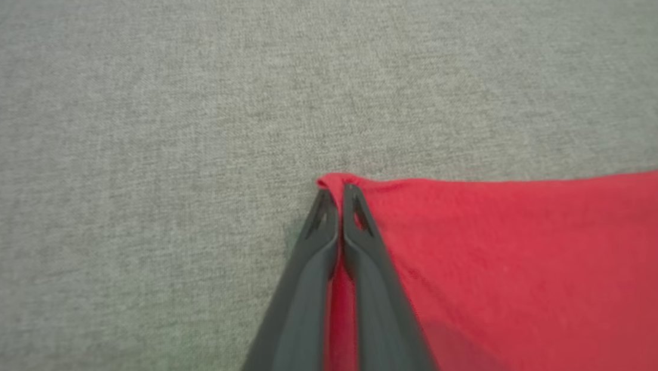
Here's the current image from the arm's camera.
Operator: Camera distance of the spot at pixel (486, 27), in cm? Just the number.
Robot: 12.7
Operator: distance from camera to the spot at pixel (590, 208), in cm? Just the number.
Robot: 10.3
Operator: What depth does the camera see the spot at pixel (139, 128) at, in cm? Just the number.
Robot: 10.3
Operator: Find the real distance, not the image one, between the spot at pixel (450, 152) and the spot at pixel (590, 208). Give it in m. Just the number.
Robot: 0.054
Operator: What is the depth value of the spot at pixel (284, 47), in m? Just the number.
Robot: 0.117
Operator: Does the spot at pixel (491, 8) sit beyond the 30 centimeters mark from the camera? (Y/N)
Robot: N
